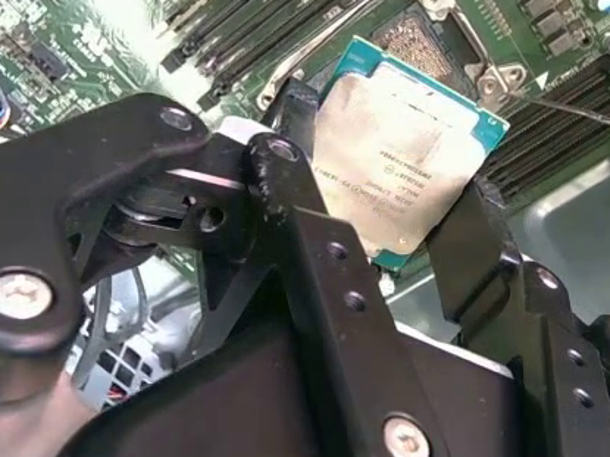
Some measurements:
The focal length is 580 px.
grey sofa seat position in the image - grey sofa seat not visible
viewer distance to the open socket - 238 millimetres
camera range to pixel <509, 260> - 126 millimetres
